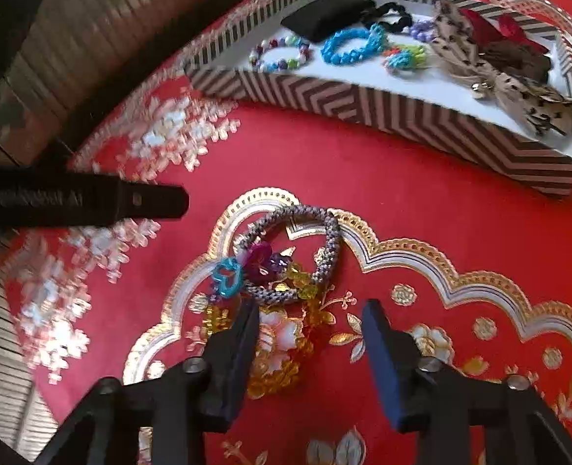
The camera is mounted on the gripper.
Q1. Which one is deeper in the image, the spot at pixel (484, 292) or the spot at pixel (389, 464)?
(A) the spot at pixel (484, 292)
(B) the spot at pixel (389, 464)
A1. (A) the spot at pixel (484, 292)

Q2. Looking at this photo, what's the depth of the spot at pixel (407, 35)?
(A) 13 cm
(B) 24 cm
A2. (B) 24 cm

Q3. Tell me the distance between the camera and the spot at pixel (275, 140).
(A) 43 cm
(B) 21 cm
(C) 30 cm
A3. (B) 21 cm

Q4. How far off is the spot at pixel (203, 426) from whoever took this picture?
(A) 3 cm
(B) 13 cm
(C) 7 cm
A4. (C) 7 cm

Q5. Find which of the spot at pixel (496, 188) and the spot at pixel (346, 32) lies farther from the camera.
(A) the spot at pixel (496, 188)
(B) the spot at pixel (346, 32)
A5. (B) the spot at pixel (346, 32)

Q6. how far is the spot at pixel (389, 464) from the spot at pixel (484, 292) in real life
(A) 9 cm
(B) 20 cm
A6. (A) 9 cm

